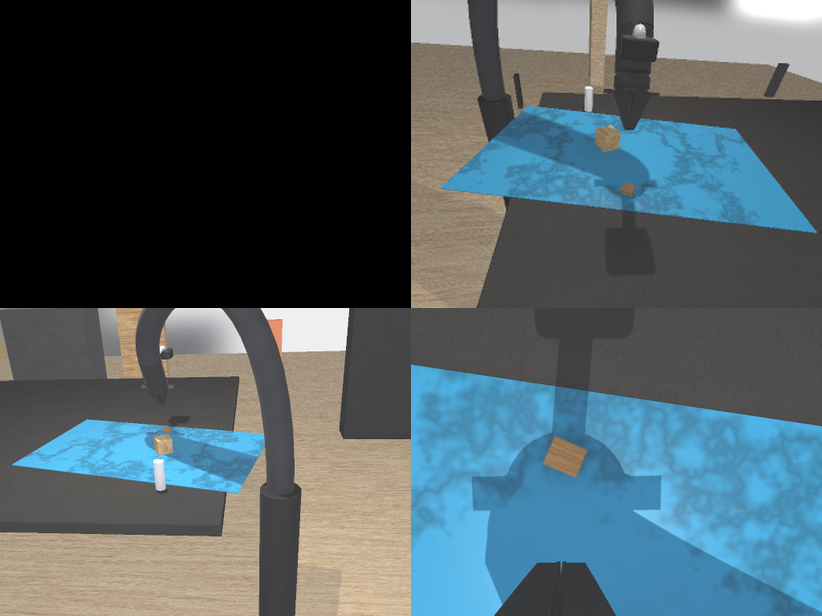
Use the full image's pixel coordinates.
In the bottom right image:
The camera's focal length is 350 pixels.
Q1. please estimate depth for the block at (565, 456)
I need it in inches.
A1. Approx. 8 inches.

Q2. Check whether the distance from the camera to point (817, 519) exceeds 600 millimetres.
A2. Nope.

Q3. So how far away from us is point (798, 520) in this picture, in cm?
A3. Approx. 23 centimetres.

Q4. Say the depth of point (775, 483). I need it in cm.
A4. Approx. 23 centimetres.

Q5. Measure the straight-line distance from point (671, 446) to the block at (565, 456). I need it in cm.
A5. Approx. 7 centimetres.

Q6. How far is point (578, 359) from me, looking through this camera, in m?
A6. Approx. 0.22 metres.

